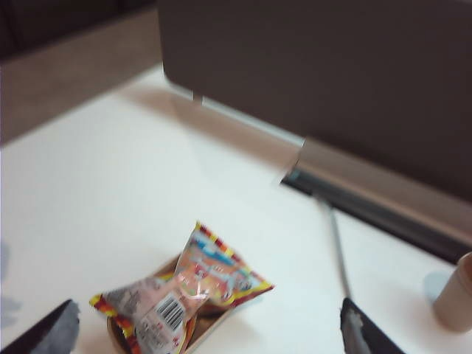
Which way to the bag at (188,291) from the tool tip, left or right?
From what I can see, left.
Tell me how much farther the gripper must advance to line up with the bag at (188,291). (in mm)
Roughly 186 mm.
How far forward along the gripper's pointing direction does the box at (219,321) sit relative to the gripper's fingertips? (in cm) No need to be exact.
About 22 cm.
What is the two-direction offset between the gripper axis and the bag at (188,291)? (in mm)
The gripper should go 52 mm left and 220 mm down.
